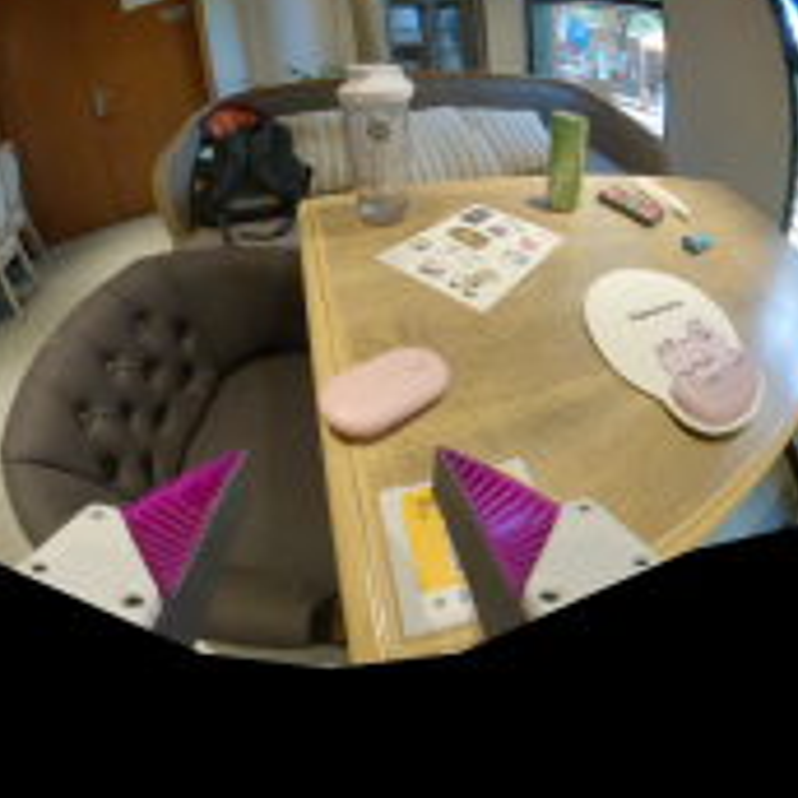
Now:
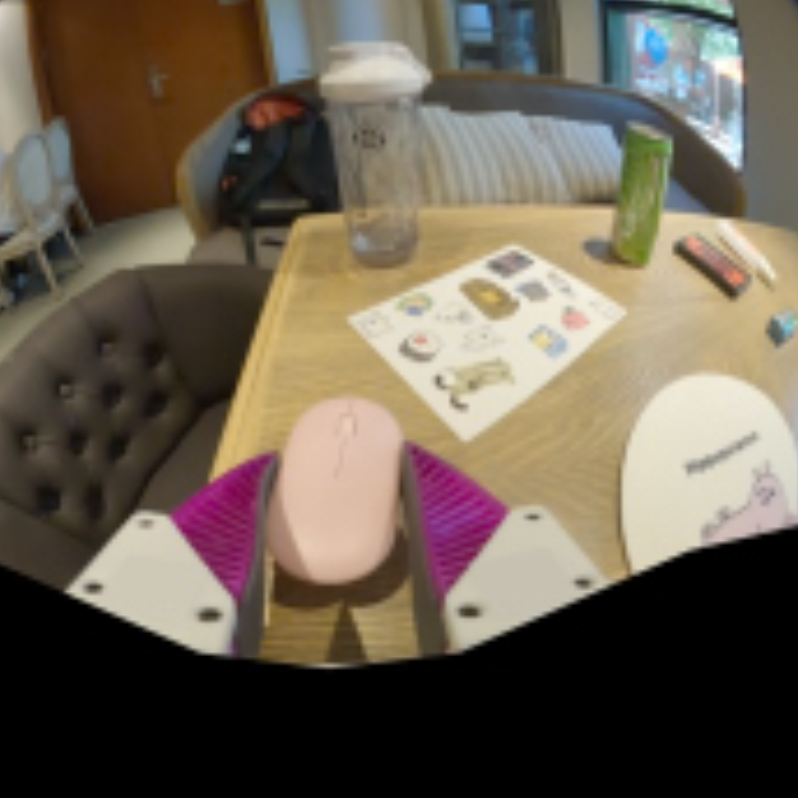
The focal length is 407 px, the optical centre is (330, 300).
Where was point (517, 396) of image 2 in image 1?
[505, 287]
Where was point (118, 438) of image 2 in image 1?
[159, 407]
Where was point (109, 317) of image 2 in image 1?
[140, 298]
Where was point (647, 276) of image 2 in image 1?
[576, 217]
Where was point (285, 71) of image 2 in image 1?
[225, 83]
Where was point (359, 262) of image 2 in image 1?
[367, 223]
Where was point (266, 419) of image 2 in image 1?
[347, 321]
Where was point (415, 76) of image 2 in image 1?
[406, 87]
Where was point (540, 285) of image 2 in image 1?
[501, 226]
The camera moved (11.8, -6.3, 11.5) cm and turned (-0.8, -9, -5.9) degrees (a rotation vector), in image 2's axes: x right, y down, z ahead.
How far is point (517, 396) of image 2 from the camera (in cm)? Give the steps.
In image 1: (505, 287)
Lens distortion: too large to triangulate
Estimated depth ≈ 25.2 cm
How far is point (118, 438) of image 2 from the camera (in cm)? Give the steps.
In image 1: (159, 407)
Lens distortion: too large to triangulate
Estimated depth ≈ 50.9 cm
